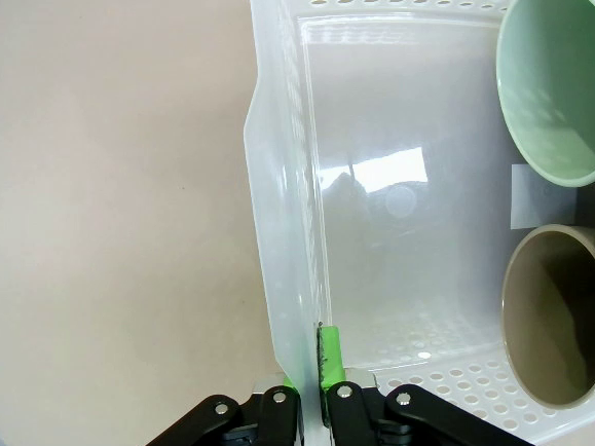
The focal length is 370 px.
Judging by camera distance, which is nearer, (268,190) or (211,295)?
(268,190)

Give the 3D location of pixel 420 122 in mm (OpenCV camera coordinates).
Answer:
(63, -52, 181)

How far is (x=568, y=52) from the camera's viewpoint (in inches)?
5.46

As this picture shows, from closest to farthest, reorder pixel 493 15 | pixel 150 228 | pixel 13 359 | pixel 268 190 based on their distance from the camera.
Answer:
pixel 268 190, pixel 493 15, pixel 150 228, pixel 13 359

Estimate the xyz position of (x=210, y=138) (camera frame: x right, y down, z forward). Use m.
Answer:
(-0.049, -0.048, 0.203)

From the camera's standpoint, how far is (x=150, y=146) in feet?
0.682

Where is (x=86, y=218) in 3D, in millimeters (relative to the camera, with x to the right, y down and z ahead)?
(-142, -4, 224)

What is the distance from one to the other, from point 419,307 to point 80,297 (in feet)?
0.770

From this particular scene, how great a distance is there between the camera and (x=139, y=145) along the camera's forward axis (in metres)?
0.209

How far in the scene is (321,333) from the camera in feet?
0.445

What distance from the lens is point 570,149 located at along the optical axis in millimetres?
147

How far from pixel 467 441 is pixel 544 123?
15.7 centimetres

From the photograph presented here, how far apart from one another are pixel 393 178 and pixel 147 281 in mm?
165

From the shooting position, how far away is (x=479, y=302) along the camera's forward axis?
0.200 meters

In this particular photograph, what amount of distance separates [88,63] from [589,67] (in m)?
0.290

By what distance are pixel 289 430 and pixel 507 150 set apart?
0.588ft

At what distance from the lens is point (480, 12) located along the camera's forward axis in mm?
163

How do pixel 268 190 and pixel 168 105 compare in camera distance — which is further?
pixel 168 105

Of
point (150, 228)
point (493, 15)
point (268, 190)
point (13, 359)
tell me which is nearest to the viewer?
point (268, 190)

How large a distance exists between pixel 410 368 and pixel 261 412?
146 millimetres

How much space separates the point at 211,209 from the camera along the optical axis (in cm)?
21.2

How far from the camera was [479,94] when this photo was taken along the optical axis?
0.177 m
